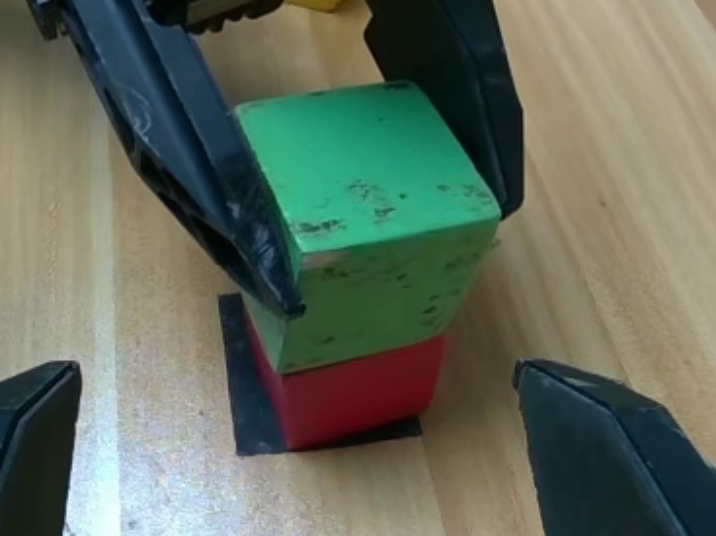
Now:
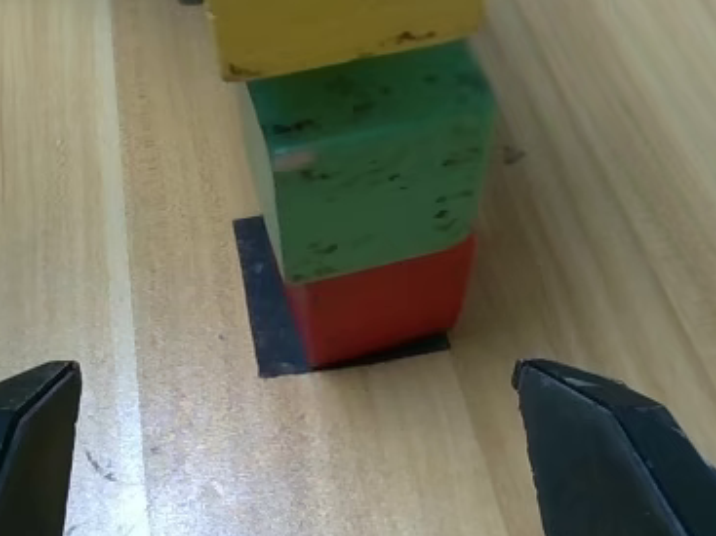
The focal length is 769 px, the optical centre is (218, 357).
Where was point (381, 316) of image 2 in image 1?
[355, 404]
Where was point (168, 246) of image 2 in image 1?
[154, 318]
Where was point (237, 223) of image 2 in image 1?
[221, 298]
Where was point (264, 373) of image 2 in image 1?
[241, 451]
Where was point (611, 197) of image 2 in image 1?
[582, 288]
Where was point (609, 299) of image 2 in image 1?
hidden
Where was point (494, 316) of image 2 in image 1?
[465, 403]
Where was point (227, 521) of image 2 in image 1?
out of view
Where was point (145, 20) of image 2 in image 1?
hidden
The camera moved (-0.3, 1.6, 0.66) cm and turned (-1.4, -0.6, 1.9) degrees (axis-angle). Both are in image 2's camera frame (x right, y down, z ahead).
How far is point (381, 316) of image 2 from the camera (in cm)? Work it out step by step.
In image 1: (355, 404)
Lens distortion: small
With the camera's turn undone = (355, 404) rotated by (1.4, 0.6, -1.9) degrees = (364, 381)
Disparity in y = 381 - 316 = 65 px
Pixels from centre = 381 - 357 = 24 px
Depth = (focal length * move down - pixels from centre * move ahead) / disparity = (769 * 1.6 - 24 * 0.66) / 65 = (1230.4 - 15.84) / 65 = 1214.56 / 65 = 18.7 cm
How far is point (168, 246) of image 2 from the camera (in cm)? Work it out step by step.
In image 1: (154, 318)
Lens distortion: small
With the camera's turn undone = (154, 318) rotated by (1.4, 0.6, -1.9) degrees = (160, 301)
Disparity in y = 301 - 246 = 55 px
Pixels from centre = 301 - 357 = -56 px
Depth = (focal length * move down - pixels from centre * move ahead) / disparity = (769 * 1.6 - (-56) * 0.66) / 55 = (1230.4 - (-36.96)) / 55 = 1267.36 / 55 = 23.0 cm
